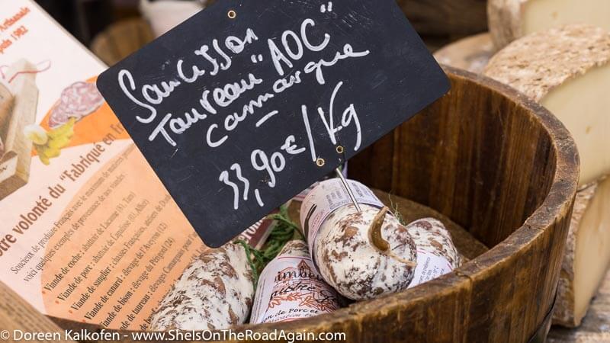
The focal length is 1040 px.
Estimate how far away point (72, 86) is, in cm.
71.8
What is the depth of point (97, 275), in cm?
66.3
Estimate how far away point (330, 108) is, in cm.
62.0
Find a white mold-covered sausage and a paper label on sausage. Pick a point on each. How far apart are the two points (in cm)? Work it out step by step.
White mold-covered sausage: pixel (209, 293), depth: about 62.2 cm
Paper label on sausage: pixel (291, 291), depth: about 62.0 cm
Offset across the image: about 4.9 cm
Depth offset = 62.2 - 62.0 = 0.2 cm
Distance = sqrt(offset across the image^2 + depth offset^2) = sqrt(4.9^2 + 0.2^2) = 4.9 cm
